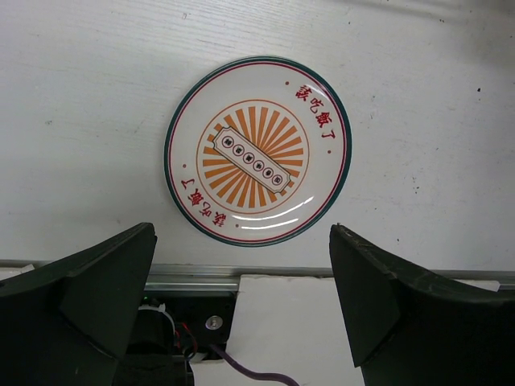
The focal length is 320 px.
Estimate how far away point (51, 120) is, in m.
0.26
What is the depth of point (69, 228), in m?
0.29
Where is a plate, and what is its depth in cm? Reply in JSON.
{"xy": [258, 144], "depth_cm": 30.0}
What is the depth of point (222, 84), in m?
0.28
